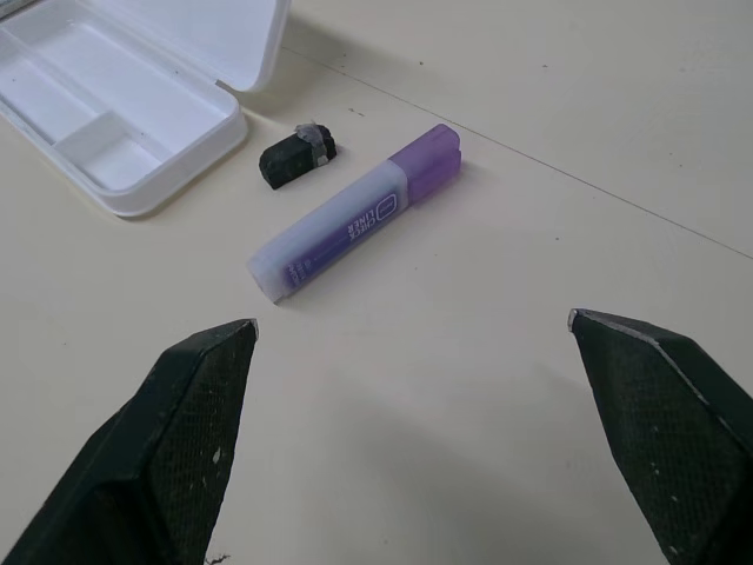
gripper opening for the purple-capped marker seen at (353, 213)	0.023 m.
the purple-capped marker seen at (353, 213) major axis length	0.112 m.
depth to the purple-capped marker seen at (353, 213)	0.197 m.
